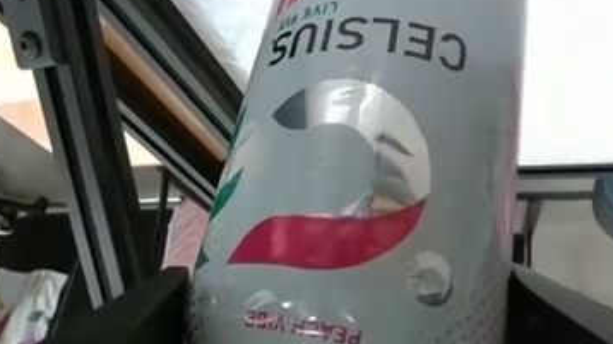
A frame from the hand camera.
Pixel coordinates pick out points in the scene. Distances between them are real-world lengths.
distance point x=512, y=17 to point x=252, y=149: 5.3 cm
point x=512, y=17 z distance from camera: 10.2 cm
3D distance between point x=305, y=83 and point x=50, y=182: 296.4 cm
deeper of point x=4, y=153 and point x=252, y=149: Point x=4, y=153
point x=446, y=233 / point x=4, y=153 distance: 283.8 cm
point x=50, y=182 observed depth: 275.4 cm
